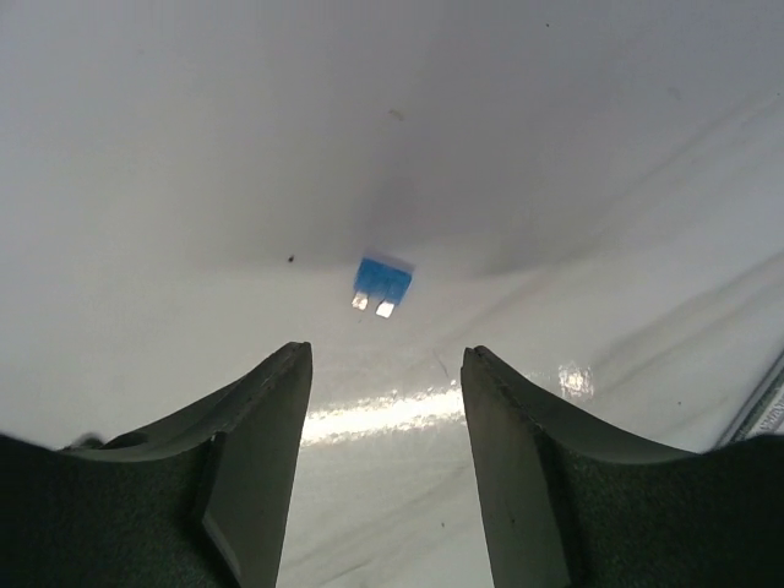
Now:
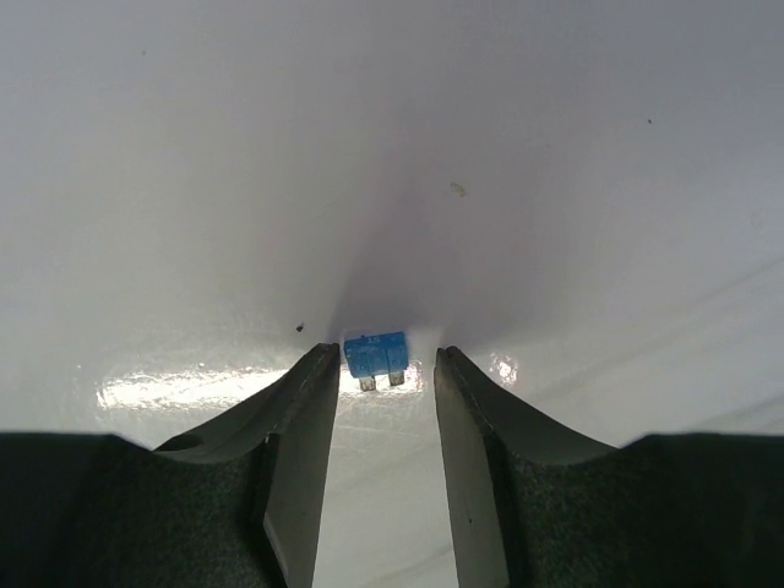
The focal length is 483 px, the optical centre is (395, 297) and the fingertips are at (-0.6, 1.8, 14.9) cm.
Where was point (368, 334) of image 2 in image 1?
[372, 262]
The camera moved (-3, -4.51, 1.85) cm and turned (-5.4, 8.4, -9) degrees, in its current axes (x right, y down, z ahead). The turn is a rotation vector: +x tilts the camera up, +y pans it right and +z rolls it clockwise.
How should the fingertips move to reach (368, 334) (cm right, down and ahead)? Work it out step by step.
Match in image 1: (372, 262)
Lens distortion: small
Without the rotation = (372, 262) rotated by (5.4, -8.4, 9) degrees = (309, 206)
Disparity in y = 206 − 334 = -128 px
Pixels from centre = 206 − 297 = -91 px
Depth = (focal length × move down − pixels from centre × move ahead) ÷ disparity = (483 × (-4.51) − (-91) × 1.85) ÷ (-128) = (-2178.33 − (-168.35)) ÷ (-128) = -2009.98 ÷ (-128) = 15.7 cm
Right of the camera = (x − centre x) × depth ÷ focal length = (368 − 395) × 15.7 ÷ 483 = -0.9 cm
Down from the camera = (y − centre y) × depth ÷ focal length = (334 − 297) × 15.7 ÷ 483 = 1.2 cm
From the fingertips = (right, down, depth) − fingertips = (-0.9, 1.2, 15.7) − (-0.6, 1.8, 14.9) = (-0.3, -0.6, 0.8) cm
If I closed now, would that point be between the fingertips? maybe
